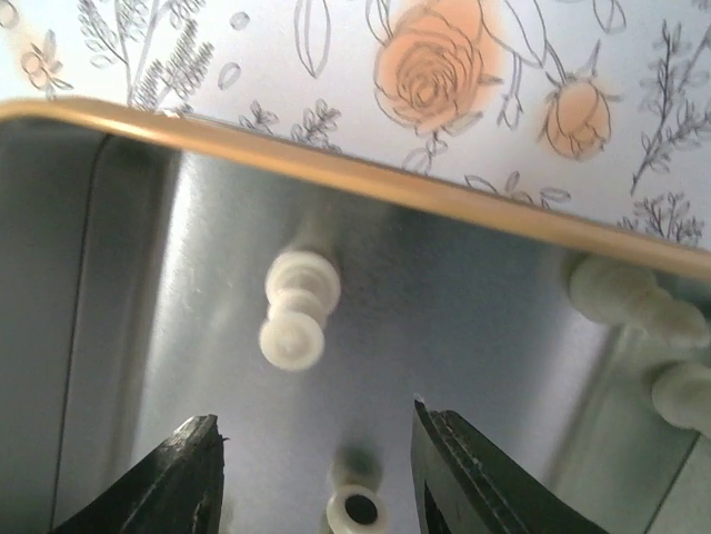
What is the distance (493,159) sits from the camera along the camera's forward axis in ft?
0.415

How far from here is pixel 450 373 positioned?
0.138m

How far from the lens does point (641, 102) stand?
124mm

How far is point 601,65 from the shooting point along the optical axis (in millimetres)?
121

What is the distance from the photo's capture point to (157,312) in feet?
0.425

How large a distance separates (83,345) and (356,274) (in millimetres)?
81

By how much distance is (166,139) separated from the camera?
68 mm

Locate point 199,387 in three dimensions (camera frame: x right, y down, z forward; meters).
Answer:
(-0.046, 0.035, 0.136)

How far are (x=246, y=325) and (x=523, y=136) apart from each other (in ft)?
0.292

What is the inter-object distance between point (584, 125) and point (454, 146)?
3.3cm

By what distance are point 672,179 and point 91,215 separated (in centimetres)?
15.2

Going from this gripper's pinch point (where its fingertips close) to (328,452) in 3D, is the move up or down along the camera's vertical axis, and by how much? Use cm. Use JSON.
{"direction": "down", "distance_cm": 2.1}

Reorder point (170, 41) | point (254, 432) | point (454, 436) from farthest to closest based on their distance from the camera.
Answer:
point (254, 432), point (170, 41), point (454, 436)

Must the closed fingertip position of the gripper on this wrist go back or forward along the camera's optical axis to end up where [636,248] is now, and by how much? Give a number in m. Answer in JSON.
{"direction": "back", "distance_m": 0.019}

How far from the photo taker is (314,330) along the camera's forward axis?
92mm

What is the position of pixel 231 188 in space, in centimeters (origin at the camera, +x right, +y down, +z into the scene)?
(-3.2, -2.0, 12.2)

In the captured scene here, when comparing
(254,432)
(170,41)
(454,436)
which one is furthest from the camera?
(254,432)

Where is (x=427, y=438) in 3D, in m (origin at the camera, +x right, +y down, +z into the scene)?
(0.013, 0.032, 0.089)

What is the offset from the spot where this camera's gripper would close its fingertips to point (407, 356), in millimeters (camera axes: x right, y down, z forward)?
(20, -10, 41)

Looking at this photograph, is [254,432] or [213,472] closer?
[213,472]

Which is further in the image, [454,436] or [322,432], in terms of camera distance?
[322,432]

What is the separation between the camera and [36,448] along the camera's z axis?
12.3cm

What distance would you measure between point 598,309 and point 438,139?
0.059 meters

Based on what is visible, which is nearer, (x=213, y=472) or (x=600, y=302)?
(x=213, y=472)

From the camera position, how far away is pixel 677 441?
14.6 centimetres

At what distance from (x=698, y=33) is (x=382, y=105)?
0.076m

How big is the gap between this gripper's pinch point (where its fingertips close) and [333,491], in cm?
6.2
